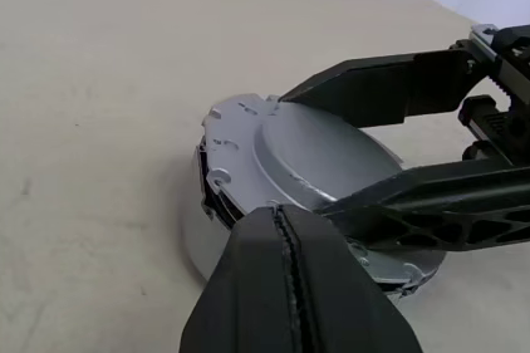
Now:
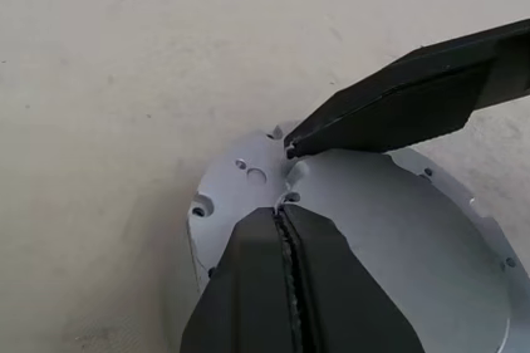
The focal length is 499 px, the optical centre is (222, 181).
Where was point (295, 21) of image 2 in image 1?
hidden
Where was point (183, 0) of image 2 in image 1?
[226, 69]
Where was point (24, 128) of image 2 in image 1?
[107, 125]
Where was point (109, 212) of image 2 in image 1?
[159, 177]
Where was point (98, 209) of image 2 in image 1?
[151, 174]
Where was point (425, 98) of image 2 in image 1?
[371, 96]
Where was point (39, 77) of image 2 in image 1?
[120, 100]
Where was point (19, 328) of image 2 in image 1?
[94, 223]
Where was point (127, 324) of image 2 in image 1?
[163, 236]
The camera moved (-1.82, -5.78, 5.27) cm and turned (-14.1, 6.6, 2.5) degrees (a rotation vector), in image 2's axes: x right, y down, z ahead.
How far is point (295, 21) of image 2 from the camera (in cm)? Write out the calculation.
Match in image 1: hidden, so can't triangulate
Estimated depth: about 24.2 cm
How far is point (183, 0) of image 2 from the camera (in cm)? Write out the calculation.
Match in image 1: (226, 69)
Lens distortion: small
Corrected for the turn = (226, 69) rotated by (14.1, -6.6, -2.5) degrees = (157, -71)
Shift in y = -71 - 0 = -71 px
Pixels from centre = -71 - 181 = -252 px
Depth = (focal length * move down - pixels from centre * move ahead) / shift = (499 * (-5.78) - (-252) * 5.27) / (-71) = (-2884.22 - (-1328.04)) / (-71) = -1556.18 / (-71) = 21.9 cm
